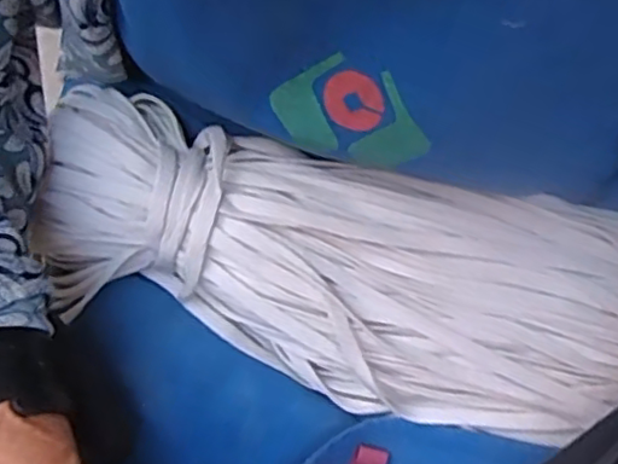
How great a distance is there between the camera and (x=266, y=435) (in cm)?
37.1

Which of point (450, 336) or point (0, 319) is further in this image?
point (450, 336)

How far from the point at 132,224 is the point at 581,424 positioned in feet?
0.746

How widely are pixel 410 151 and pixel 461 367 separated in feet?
0.361

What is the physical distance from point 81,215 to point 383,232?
5.62 inches

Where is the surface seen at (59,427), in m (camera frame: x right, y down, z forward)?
(-0.090, 0.070, 0.256)

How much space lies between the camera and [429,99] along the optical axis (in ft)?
0.900

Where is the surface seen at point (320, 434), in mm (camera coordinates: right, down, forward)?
(6, 106, 377)

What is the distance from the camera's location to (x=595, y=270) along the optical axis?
13.83 inches

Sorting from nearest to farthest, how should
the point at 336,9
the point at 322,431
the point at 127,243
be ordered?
the point at 336,9 → the point at 127,243 → the point at 322,431

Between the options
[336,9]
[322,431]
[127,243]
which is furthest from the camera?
[322,431]

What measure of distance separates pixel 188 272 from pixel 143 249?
0.025m

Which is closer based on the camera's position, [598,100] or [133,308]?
[598,100]

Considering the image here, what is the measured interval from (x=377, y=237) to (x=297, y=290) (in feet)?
0.148

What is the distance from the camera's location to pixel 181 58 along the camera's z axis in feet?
0.956

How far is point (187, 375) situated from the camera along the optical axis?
36.1 centimetres

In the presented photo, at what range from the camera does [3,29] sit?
29.8cm

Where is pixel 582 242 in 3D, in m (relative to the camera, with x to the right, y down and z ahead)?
(0.130, 0.005, 0.355)

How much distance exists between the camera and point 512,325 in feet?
1.133

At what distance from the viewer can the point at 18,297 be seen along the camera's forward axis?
0.264 m

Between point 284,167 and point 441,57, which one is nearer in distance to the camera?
point 441,57

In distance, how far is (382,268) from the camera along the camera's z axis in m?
0.343

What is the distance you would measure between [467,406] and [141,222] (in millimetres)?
179
